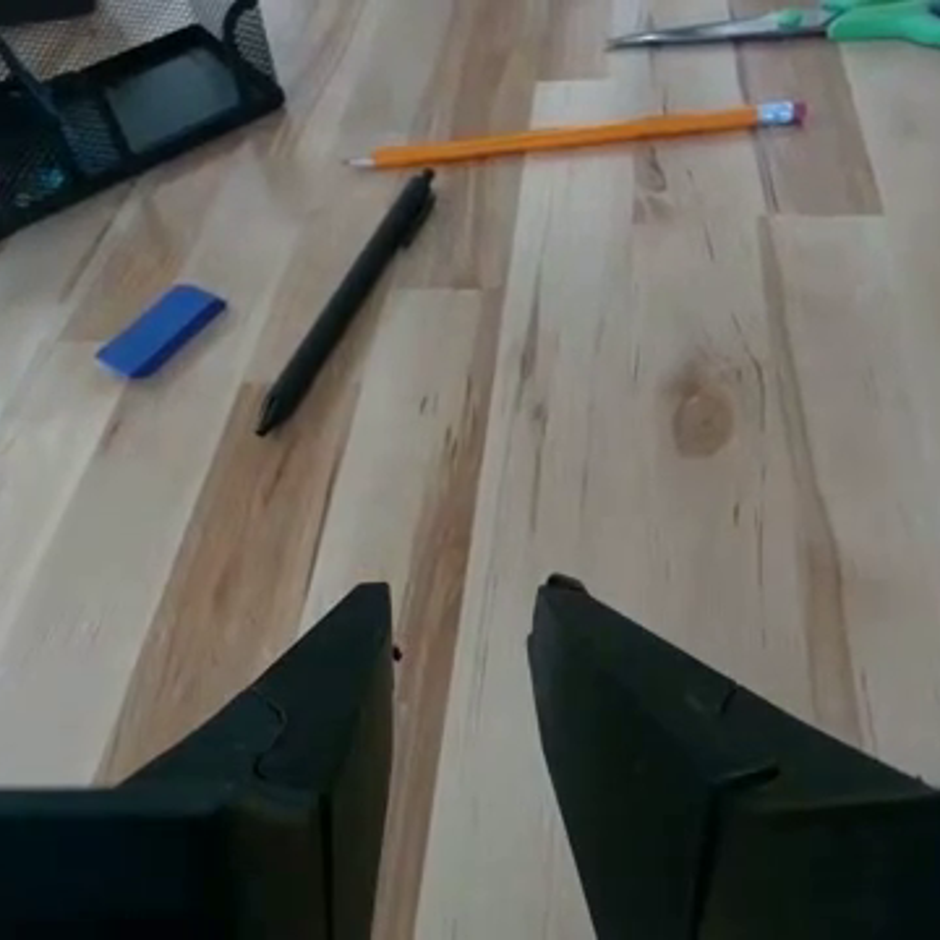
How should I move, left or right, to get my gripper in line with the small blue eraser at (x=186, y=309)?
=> left
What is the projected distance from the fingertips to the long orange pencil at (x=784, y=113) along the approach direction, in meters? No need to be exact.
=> about 0.27m
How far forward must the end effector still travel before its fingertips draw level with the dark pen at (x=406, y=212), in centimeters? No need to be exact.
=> about 25cm
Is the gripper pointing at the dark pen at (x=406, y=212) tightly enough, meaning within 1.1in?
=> no
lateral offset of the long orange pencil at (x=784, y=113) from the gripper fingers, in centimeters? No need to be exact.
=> right: 14cm
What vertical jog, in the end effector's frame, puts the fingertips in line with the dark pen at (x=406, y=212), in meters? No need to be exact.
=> up: 0.04m
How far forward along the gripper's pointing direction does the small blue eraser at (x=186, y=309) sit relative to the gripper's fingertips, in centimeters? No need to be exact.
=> about 22cm
